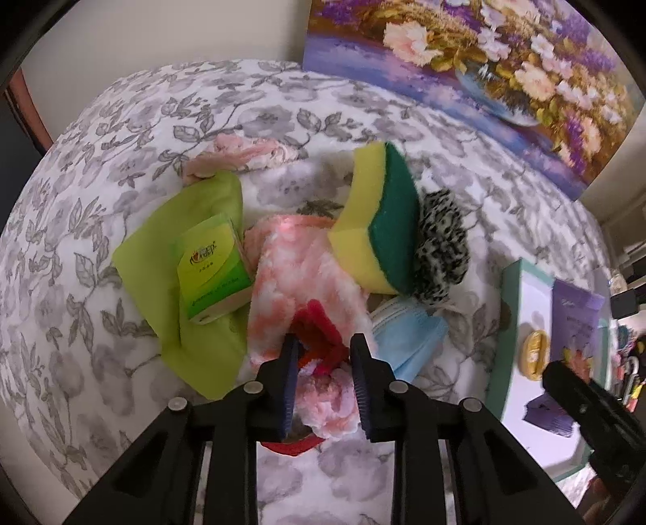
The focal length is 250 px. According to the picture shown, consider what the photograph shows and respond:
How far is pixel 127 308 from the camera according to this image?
0.157 meters

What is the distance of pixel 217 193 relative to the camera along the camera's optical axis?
186 mm

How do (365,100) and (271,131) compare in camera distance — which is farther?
(365,100)

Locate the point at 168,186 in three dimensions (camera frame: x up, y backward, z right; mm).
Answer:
(89, -195, -149)

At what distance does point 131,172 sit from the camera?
0.199m

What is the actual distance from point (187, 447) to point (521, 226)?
14.29 inches

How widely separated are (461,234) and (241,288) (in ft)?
0.501

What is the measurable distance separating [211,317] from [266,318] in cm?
4.5

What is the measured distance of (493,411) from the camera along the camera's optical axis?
14.9 centimetres

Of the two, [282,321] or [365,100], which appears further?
[365,100]

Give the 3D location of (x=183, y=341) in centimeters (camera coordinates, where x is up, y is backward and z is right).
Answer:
(-4.4, -14.7, -9.5)

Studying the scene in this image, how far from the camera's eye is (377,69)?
267mm

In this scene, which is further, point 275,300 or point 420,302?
point 420,302

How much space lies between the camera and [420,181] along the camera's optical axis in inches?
9.05

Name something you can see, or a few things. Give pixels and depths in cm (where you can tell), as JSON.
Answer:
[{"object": "grey floral bedspread", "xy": [101, 201]}, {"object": "lime green flat cloth", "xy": [194, 213], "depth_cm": 18.1}, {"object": "black-and-white spotted scrunchie", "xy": [442, 246], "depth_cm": 15.1}, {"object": "fluffy pink-and-white cloth", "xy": [306, 275], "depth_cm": 14.3}, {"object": "green tissue pack", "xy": [213, 270], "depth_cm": 13.9}, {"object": "light blue face mask", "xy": [408, 335], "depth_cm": 14.9}]

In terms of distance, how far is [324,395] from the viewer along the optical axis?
0.385 feet

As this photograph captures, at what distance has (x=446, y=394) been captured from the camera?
0.165 metres

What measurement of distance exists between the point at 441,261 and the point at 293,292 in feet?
0.325
